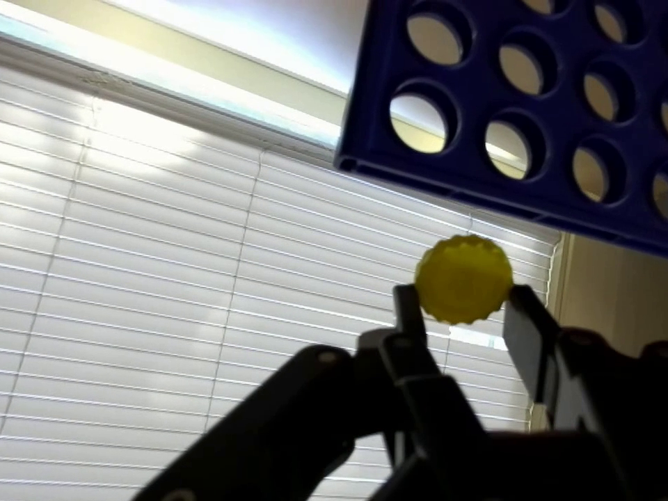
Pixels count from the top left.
<question>depth of point x=104, y=209
Answer in cm. Return JSON.</question>
<answer>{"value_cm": 61.1}</answer>
<question>depth of point x=654, y=162
Answer in cm. Return JSON.</question>
<answer>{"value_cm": 18.1}</answer>
<question>depth of point x=122, y=461
Answer in cm. Return JSON.</question>
<answer>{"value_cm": 59.3}</answer>
<question>depth of point x=30, y=40
Answer in cm. Return JSON.</question>
<answer>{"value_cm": 61.4}</answer>
<question>depth of point x=283, y=297
Answer in cm. Return JSON.</question>
<answer>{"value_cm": 67.5}</answer>
<question>depth of point x=259, y=158
Answer in cm. Return JSON.</question>
<answer>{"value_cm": 67.9}</answer>
<question>Point x=217, y=439 is how far from the camera? Answer in cm. Return JSON.</question>
<answer>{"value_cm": 9.4}</answer>
